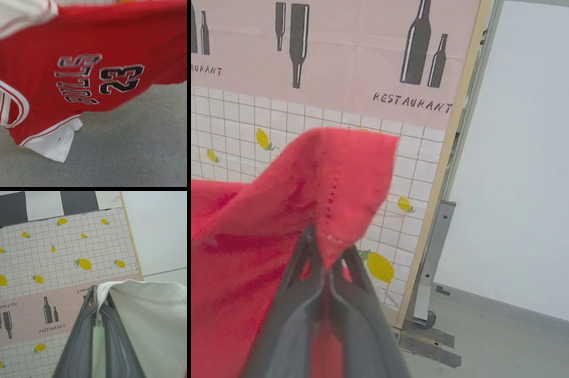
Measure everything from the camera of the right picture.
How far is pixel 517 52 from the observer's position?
883mm

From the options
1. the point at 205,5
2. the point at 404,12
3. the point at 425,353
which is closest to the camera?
the point at 404,12

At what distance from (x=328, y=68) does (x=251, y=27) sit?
0.218 m

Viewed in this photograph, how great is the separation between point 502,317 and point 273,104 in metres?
0.944

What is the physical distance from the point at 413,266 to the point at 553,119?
490mm

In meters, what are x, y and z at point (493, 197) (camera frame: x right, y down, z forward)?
(0.304, 0.024, 1.023)

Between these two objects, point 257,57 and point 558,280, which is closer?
point 257,57

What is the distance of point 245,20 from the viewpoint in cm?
81.5

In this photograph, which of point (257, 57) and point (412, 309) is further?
point (412, 309)

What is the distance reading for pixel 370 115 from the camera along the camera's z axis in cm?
83.6

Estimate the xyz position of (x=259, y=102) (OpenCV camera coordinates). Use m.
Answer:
(-0.311, -0.228, 0.887)

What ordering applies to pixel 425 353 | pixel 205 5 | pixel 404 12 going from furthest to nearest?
pixel 425 353
pixel 205 5
pixel 404 12

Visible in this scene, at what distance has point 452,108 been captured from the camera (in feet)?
2.594

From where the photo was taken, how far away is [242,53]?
0.847 metres

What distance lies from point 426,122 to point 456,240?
1.423ft

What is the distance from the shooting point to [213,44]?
0.856 meters

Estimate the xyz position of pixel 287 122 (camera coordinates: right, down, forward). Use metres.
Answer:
(-0.238, -0.174, 0.891)

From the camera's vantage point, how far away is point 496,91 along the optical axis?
0.924 metres

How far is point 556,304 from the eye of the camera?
110.1 cm

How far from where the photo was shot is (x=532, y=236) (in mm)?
1040

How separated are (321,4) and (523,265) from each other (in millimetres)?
875

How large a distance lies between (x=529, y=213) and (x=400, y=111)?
47.2 centimetres
